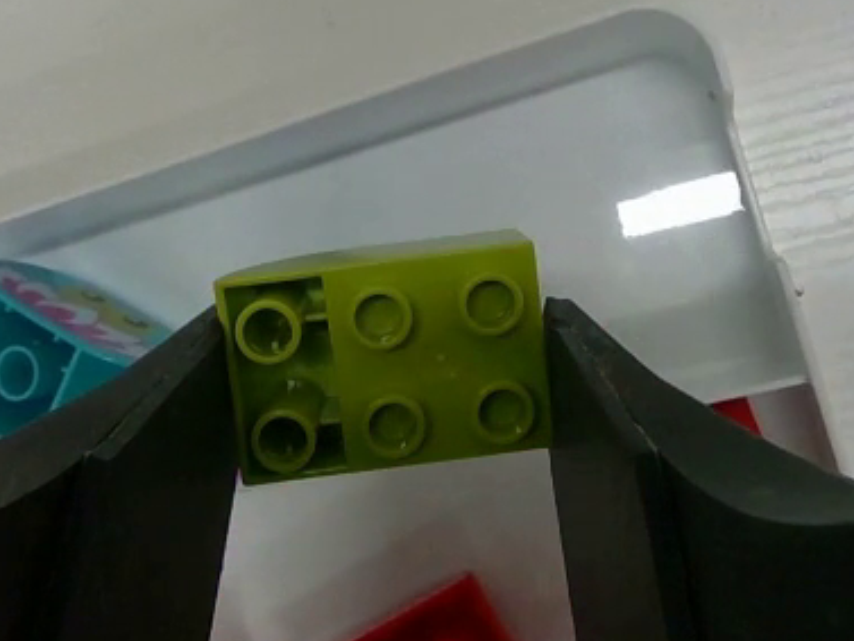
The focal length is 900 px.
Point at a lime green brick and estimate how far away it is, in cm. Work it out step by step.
Pixel: (386, 356)
Opposite edges: (232, 375), (543, 336)
Apparent span = √((543 − 232)² + (375 − 336)²) = 313 px
Physical span ≈ 4.6 cm
Distance from the camera = focal length × physical span / apparent span = 900 × 4.6 / 313 = 13.2 cm
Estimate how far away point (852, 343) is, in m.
0.198
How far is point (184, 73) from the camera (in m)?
0.257
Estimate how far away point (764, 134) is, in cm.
20.7
